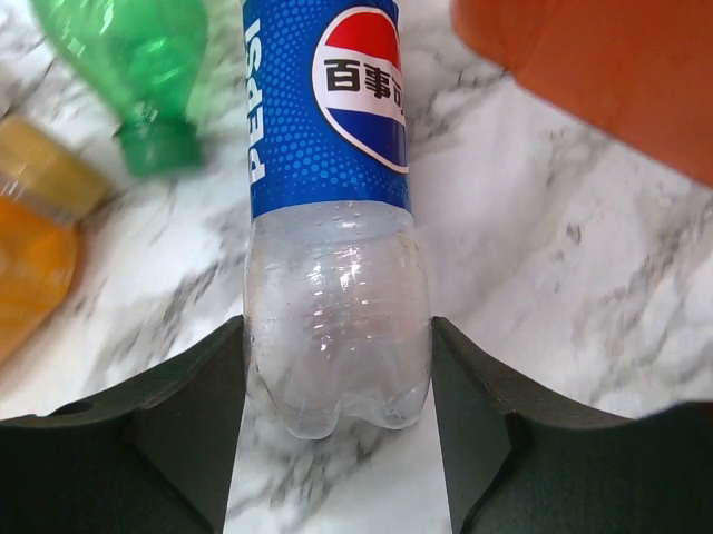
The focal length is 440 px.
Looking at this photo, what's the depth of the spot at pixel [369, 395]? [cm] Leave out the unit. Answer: 12.7
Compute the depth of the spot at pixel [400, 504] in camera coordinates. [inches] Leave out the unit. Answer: 7.1
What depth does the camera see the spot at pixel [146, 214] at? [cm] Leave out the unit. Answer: 19.3
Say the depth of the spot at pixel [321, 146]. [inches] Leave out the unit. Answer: 5.1
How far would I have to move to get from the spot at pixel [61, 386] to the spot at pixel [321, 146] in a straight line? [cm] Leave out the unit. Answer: 16.0
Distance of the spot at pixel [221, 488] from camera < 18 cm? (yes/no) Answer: yes
